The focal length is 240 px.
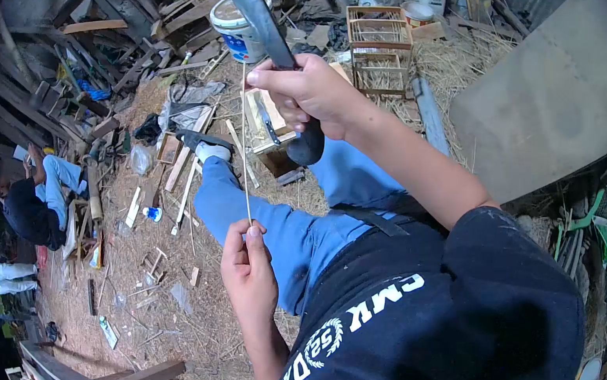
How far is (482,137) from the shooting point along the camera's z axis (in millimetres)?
720

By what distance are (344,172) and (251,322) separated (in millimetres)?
338

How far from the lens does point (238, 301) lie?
25.4cm

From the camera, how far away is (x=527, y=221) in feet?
2.39

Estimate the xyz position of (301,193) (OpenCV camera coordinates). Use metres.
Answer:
(-0.008, 0.011, 0.913)

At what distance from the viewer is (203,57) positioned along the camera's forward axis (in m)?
1.25

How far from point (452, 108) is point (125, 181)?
1.75 m

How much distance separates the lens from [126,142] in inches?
43.39

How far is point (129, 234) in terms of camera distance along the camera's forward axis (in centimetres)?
107.4

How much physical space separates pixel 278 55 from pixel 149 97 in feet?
4.68

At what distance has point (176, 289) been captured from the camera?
91.3 cm

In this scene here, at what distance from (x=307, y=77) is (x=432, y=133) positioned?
791 millimetres

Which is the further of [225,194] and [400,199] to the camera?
[225,194]

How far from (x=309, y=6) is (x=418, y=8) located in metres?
0.64

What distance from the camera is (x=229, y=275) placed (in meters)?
0.26

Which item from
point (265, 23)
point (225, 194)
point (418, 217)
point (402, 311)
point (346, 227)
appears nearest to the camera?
point (402, 311)

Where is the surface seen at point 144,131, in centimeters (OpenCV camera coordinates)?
(-87.0, -33.2, 109.0)

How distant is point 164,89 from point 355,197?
1.39m

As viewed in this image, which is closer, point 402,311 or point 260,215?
point 402,311

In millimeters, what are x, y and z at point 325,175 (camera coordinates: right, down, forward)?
(49, -32, 541)

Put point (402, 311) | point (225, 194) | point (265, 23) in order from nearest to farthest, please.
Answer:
point (402, 311), point (265, 23), point (225, 194)

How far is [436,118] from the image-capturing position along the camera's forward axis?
84.3 cm

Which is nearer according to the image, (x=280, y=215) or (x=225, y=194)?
(x=280, y=215)
